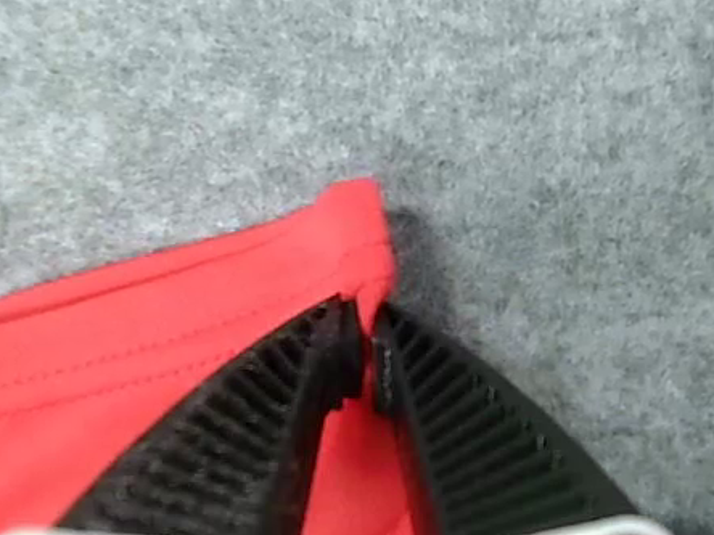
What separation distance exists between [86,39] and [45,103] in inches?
0.55

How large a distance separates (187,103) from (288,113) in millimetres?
19

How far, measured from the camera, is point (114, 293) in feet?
0.45

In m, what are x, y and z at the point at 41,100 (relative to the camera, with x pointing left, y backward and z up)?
(0.058, -0.138, 0.031)

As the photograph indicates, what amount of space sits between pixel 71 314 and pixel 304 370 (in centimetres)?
5.2

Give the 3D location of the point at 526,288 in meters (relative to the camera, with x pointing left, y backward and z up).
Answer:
(-0.031, -0.134, -0.004)

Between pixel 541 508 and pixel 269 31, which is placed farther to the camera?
pixel 269 31

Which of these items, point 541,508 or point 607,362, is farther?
point 607,362

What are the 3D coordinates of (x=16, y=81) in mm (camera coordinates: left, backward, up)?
(63, -138, 35)

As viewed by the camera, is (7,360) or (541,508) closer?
(541,508)

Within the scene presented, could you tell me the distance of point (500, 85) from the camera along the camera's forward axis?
129 mm

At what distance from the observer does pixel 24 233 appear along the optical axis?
0.14 meters

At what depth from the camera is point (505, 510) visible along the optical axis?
86mm

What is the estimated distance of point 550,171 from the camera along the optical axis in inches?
5.13

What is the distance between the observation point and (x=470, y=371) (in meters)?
0.11

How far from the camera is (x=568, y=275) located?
132mm

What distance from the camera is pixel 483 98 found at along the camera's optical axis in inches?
5.11

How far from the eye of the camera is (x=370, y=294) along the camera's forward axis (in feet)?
0.42

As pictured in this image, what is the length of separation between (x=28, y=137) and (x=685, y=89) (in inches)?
4.74

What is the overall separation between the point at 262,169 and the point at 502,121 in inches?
1.77

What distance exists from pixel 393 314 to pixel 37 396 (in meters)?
0.07
